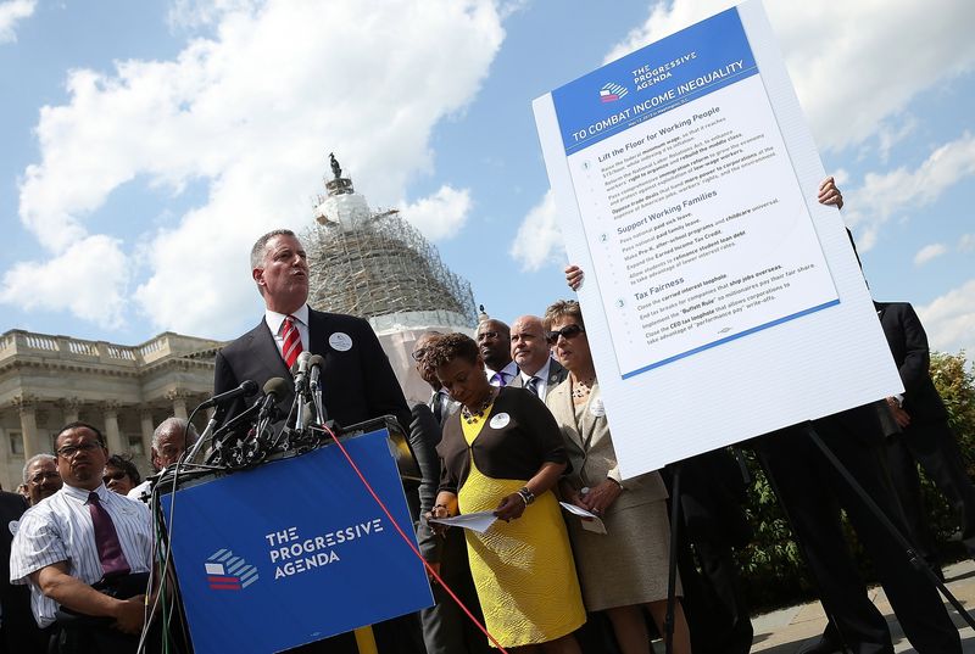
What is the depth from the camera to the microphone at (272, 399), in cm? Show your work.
Opposite edges: (274, 376), (274, 422)
True size parallel to the image plane ≈ 16.2 cm
Size in pixels = 422 - 376 = 46 px
Focal length ≈ 780 px
Depth = focal length × true size / size in pixels = 780 × 16.2 / 46 = 274.7 cm
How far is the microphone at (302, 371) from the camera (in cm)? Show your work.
Opposite edges: (301, 352), (301, 389)
True size parallel to the image plane ≈ 13.1 cm
Size in pixels = 389 - 352 = 37 px
Depth = focal length × true size / size in pixels = 780 × 13.1 / 37 = 276.2 cm
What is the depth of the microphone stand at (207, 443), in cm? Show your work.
Opposite edges: (204, 409), (198, 462)
True size parallel to the image plane ≈ 19.9 cm
Size in pixels = √((204 - 198)² + (462 - 409)²) = 53 px
Depth = focal length × true size / size in pixels = 780 × 19.9 / 53 = 292.9 cm
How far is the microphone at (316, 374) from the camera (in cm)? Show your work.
Opposite edges: (317, 354), (317, 389)
True size parallel to the image plane ≈ 12.5 cm
Size in pixels = 389 - 354 = 35 px
Depth = focal length × true size / size in pixels = 780 × 12.5 / 35 = 278.6 cm
